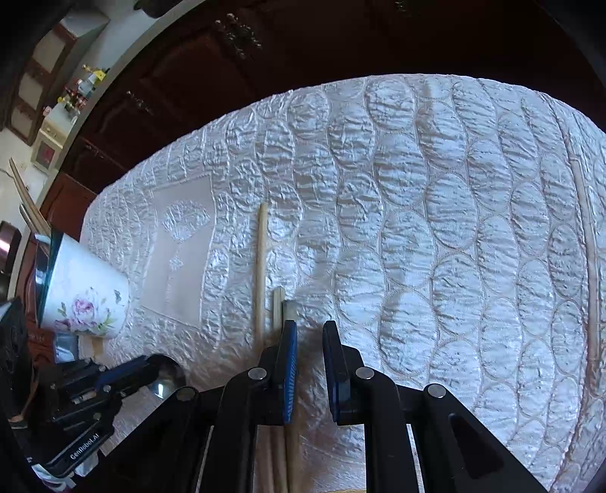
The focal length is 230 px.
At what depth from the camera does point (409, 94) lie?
0.11m

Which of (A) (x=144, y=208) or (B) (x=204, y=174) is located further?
(A) (x=144, y=208)

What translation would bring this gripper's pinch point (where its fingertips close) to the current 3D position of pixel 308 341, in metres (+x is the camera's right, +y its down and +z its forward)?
(0.001, 0.006, 0.004)

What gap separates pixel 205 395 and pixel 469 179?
0.558 ft

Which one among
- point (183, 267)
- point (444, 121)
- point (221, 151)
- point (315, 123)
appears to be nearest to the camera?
point (444, 121)

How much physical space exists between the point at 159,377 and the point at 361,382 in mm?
158

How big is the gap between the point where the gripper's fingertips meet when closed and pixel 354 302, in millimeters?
32

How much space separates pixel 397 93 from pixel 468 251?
10.8 centimetres

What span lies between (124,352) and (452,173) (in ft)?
1.15

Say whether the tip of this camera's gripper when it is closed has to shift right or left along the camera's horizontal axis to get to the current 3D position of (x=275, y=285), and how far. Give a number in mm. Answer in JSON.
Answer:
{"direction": "left", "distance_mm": 21}

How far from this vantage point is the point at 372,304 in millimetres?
126

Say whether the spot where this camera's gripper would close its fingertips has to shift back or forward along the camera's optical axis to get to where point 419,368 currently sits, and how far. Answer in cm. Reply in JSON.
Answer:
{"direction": "back", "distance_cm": 2.4}

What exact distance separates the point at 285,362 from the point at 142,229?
260 millimetres

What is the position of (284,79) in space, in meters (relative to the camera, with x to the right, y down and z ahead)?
(-0.061, -0.559, 0.517)

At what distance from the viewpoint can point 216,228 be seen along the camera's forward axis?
0.18 metres

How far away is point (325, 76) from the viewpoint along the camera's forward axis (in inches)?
19.91

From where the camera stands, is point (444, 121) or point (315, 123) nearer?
point (444, 121)

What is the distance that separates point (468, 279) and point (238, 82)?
0.76 m

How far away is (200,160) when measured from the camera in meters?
0.18

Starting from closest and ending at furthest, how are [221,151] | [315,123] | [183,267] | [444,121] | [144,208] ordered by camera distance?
[444,121] → [315,123] → [221,151] → [183,267] → [144,208]

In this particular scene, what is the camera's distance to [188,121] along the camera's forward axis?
2.084ft

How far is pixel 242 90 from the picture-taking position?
54.6 cm

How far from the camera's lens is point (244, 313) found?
15.5 centimetres

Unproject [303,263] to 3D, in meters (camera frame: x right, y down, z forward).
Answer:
(-0.001, -0.004, 0.150)

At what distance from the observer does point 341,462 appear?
0.323ft

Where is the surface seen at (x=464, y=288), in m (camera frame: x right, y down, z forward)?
(0.088, 0.010, 0.107)

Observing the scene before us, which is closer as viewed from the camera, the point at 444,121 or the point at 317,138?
the point at 444,121
